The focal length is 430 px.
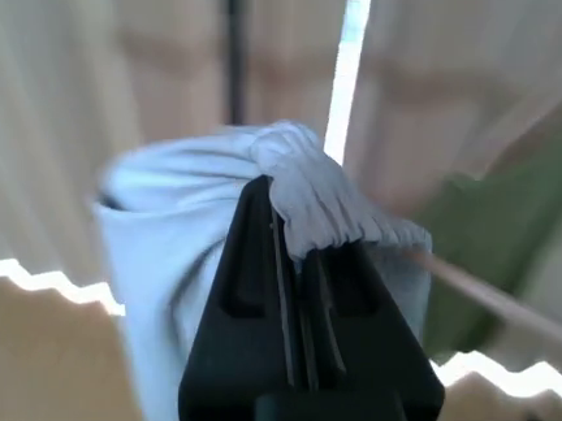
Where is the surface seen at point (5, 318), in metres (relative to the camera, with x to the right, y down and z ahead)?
(-0.876, 0.346, 1.285)

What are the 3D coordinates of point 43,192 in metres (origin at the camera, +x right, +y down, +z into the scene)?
(-0.550, -0.041, 0.941)

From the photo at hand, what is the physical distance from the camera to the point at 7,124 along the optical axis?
802 mm

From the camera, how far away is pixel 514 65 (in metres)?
0.576

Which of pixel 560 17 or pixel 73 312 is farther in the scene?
pixel 73 312

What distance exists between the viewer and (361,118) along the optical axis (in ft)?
2.184

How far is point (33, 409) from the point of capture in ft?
3.650

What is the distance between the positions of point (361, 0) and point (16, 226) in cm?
102.3

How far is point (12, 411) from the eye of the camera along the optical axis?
1.108m

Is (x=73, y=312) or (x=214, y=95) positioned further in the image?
(x=73, y=312)

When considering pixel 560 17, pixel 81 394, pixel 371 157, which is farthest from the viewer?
pixel 81 394

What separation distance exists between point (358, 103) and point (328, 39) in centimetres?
11.0

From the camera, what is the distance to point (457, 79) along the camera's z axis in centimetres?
60.4

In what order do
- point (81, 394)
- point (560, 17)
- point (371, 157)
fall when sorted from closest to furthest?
point (560, 17) < point (371, 157) < point (81, 394)

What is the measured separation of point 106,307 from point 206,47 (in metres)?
0.995

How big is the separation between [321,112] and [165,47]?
26.0 cm

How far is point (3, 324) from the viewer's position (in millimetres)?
1272

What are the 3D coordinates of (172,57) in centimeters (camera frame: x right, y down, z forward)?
(-16.7, -23.6, 63.8)

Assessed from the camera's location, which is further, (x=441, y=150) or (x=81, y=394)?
(x=81, y=394)

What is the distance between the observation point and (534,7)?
1.719 feet

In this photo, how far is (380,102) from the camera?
640mm

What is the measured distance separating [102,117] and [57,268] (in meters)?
0.668

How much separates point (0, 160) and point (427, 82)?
87.6 cm
